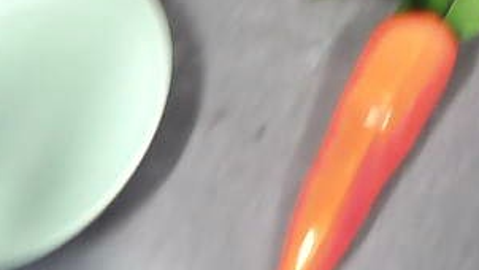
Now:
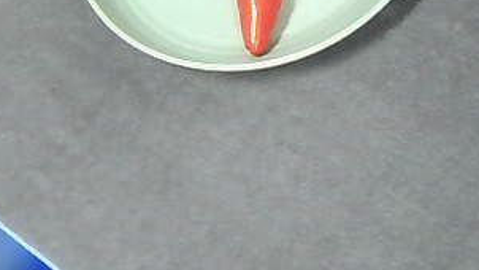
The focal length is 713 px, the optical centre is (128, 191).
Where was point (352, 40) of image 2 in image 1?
[123, 205]
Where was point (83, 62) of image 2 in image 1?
out of view
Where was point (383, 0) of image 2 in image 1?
[134, 164]
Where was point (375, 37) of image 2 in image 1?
[146, 198]
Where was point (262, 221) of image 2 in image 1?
out of view
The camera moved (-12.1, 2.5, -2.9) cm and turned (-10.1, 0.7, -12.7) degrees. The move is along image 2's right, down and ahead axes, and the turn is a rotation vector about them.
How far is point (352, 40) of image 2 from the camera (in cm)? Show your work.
In image 1: (123, 205)
Lens distortion: small
Without the rotation = (123, 205) rotated by (10.1, -0.7, 12.7) degrees = (125, 77)
Shift in x = 125 − 352 = -227 px
Pixels from centre = 125 − 128 = -3 px
Depth = (focal length × move right − pixels from centre × move ahead) / shift = (713 × (-12.1) − (-3) × (-2.9)) / (-227) = (-8627.3 − 8.7) / (-227) = -8636 / (-227) = 38.0 cm
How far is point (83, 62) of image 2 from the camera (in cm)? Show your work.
In image 1: out of view, so can't triangulate
Depth by eye ≈ 42.2 cm
